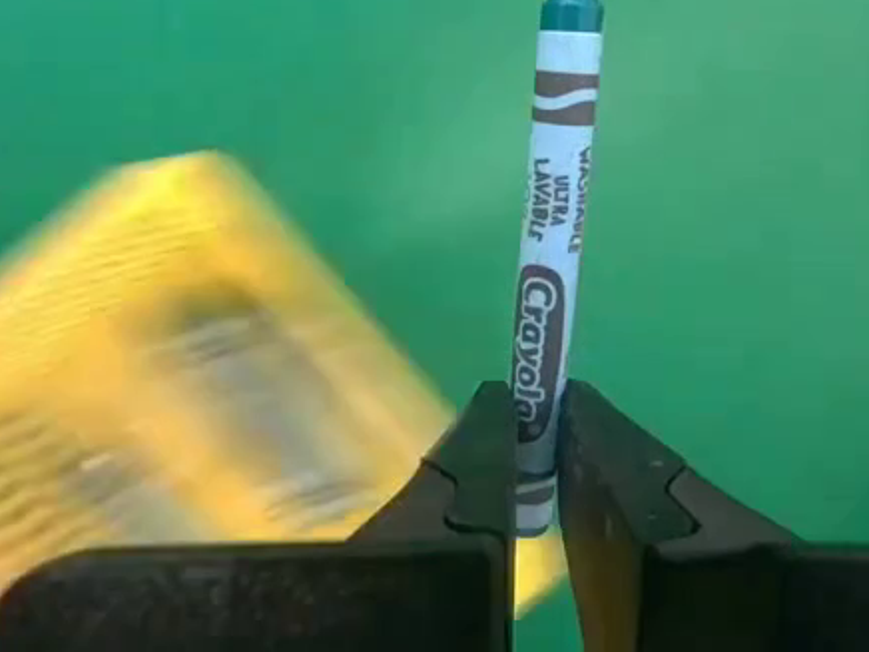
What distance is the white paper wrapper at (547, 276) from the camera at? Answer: About 0.092 metres
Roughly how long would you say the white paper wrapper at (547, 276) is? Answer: About 0.070 metres
